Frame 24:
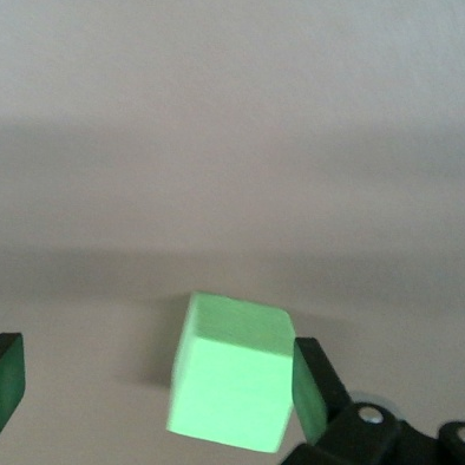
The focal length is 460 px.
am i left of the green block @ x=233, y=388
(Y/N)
Y
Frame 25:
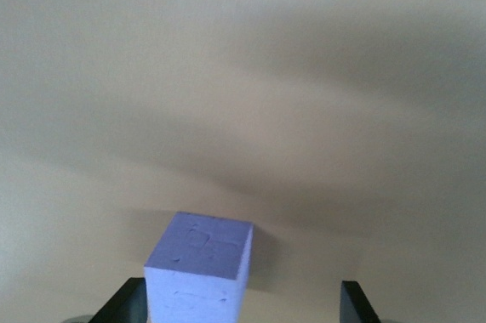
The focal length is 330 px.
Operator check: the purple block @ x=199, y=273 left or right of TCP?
left
